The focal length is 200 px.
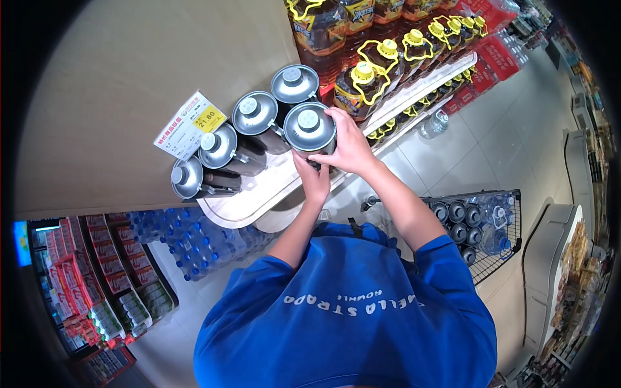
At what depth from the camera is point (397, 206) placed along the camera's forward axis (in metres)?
0.370

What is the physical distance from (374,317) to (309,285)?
0.118m

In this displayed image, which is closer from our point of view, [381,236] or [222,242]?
[381,236]

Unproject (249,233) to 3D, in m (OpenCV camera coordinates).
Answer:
(-0.349, 0.160, 0.979)

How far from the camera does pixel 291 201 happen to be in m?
0.993

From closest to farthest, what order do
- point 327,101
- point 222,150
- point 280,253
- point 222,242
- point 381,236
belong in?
point 222,150 < point 280,253 < point 327,101 < point 381,236 < point 222,242

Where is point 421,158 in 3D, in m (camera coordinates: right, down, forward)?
(0.843, -0.357, 1.437)

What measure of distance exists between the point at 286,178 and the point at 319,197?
16.8 centimetres

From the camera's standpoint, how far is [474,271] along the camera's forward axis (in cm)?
74.5

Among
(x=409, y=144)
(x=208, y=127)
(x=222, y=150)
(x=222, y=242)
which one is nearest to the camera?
(x=208, y=127)

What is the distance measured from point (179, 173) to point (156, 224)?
1.966 feet

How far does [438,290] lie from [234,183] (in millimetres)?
619

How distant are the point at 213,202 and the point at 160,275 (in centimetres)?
184.5

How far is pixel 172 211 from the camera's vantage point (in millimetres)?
670

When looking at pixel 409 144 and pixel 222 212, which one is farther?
pixel 409 144

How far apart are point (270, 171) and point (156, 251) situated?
6.368ft

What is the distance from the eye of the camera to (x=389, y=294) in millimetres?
272

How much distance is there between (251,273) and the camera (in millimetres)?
378

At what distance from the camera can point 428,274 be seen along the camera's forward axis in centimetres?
30.0

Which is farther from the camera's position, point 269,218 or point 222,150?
point 269,218

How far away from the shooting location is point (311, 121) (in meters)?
0.342

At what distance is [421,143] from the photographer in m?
1.434

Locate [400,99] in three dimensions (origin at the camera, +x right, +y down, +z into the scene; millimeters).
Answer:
(284, -352, 573)
